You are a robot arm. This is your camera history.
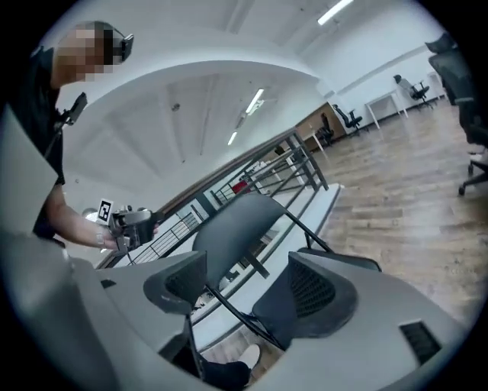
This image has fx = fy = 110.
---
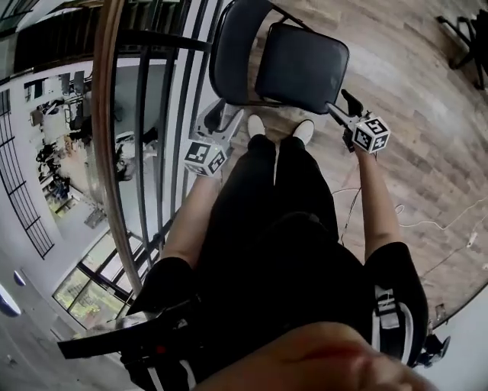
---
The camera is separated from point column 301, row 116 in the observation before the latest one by 3.90 meters.
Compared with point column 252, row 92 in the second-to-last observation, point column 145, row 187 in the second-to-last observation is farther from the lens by 1.36 meters.
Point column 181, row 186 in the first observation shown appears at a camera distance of 5.90 meters.
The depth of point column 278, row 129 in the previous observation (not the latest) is 5.06 meters.
